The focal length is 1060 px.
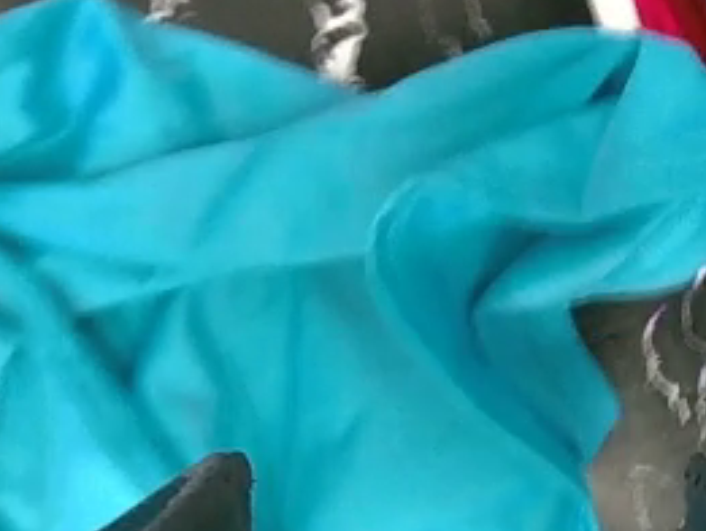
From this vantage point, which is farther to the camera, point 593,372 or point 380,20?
point 380,20

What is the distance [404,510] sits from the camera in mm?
352

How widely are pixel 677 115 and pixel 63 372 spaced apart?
21.7cm

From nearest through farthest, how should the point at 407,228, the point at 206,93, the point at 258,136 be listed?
the point at 407,228 < the point at 258,136 < the point at 206,93

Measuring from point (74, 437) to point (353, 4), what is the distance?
176 millimetres

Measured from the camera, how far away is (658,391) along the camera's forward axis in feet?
1.182

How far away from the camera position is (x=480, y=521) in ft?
1.157

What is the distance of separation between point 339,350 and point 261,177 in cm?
6.5

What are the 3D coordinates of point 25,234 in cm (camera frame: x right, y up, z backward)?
(-10.7, 1.0, -36.7)

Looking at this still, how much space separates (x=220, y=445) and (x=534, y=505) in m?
0.107

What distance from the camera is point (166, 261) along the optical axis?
0.354m

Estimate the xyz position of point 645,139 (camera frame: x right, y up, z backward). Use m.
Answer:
(0.068, 0.029, -0.242)

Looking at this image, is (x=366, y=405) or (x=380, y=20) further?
(x=380, y=20)

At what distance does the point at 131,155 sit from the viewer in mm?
375

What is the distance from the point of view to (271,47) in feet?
1.264

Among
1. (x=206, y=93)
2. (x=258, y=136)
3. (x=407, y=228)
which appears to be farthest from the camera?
(x=206, y=93)

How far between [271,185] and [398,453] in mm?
98

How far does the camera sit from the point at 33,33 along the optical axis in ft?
1.186

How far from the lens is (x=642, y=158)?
0.240 m

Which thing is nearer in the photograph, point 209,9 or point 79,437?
point 79,437

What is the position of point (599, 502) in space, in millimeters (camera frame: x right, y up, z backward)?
(86, -83, -361)

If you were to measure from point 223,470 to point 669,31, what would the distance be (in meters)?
0.216

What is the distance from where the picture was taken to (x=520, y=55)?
0.287 metres
